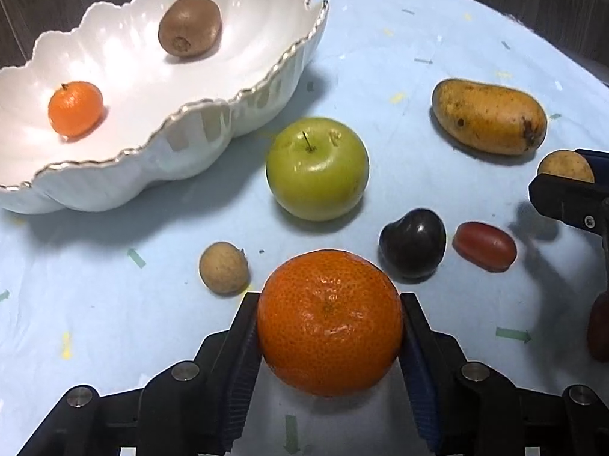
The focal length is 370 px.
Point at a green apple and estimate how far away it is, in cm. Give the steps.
Position in the image: (318, 169)
Edges: (317, 116), (317, 222)
Size in pixels = 222 - 116 = 106 px
Actual size ≈ 4.8 cm
Distance from the camera = focal length × actual size / size in pixels = 370 × 4.8 / 106 = 16.8 cm
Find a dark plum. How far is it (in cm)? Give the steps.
Position in the image: (413, 244)
Edges: (399, 219), (431, 274)
Size in pixels = √((431 - 399)² + (274 - 219)²) = 64 px
Actual size ≈ 2.7 cm
Distance from the camera = focal length × actual size / size in pixels = 370 × 2.7 / 64 = 15.6 cm
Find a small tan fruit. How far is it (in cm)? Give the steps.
Position in the image: (223, 267)
Edges: (215, 243), (232, 295)
Size in pixels = √((232 - 215)² + (295 - 243)²) = 55 px
Actual size ≈ 2.4 cm
Distance from the camera = focal length × actual size / size in pixels = 370 × 2.4 / 55 = 16.1 cm
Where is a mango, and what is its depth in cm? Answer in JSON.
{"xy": [490, 117], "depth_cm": 18.4}
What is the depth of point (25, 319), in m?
0.145
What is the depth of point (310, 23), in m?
0.212
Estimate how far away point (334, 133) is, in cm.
16.2
